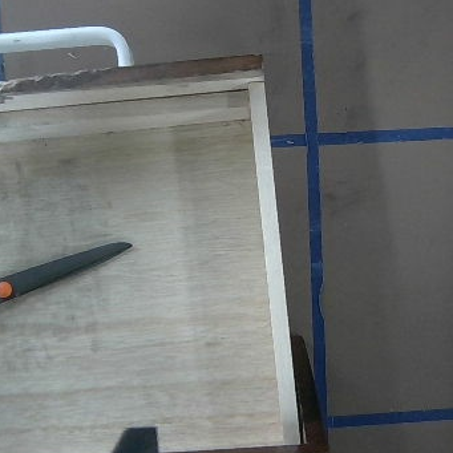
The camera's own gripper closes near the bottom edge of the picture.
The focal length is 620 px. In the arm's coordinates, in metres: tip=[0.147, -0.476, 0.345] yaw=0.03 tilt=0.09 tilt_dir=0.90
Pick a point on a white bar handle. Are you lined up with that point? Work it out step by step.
White bar handle: pixel (85, 36)
Going straight down, the gripper lands at: (291, 267)
Error right in the image: about -0.120 m
Error up in the image: about 0.154 m
Image right, in the arm's axes = (cos(yaw), sin(yaw)) = (cos(0.03), sin(0.03)) = (1.000, 0.030)
Image up, in the arm's axes = (-sin(yaw), cos(yaw)) = (-0.030, 1.000)
Move = error right * image right + error up * image up = -0.120 * (1.000, 0.030) + 0.154 * (-0.030, 1.000) = (-0.125, 0.150) m
Target = tip + move = (0.147, -0.476) + (-0.125, 0.150) = (0.022, -0.326) m
Length of the move = sqrt((-0.125)^2 + 0.150^2) = 0.195 m
Lined up (within 0.02 m)? 0.195 >= 0.02, so no
